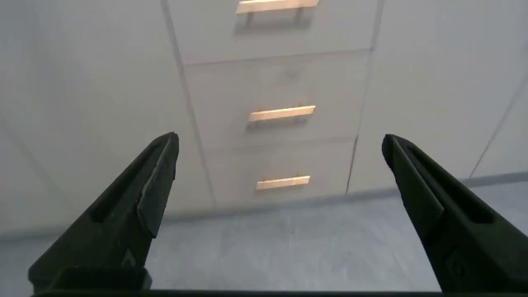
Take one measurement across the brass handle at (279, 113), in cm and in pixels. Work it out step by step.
True size ~ 15.8 cm
Edges: (249, 117), (313, 109)
Apparent size = sqrt((313 - 249)**2 + (117 - 109)**2) = 64 px
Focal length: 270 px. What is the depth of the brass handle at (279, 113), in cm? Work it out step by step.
Depth = focal length * true size / apparent size = 270 * 15.8 / 64 = 66.7 cm
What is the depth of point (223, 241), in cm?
79.4
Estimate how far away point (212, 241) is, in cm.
79.7
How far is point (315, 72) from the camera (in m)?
0.613
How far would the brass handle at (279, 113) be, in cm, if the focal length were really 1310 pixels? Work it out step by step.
Depth = focal length * true size / apparent size = 1310 * 15.8 / 64 = 323.4 cm
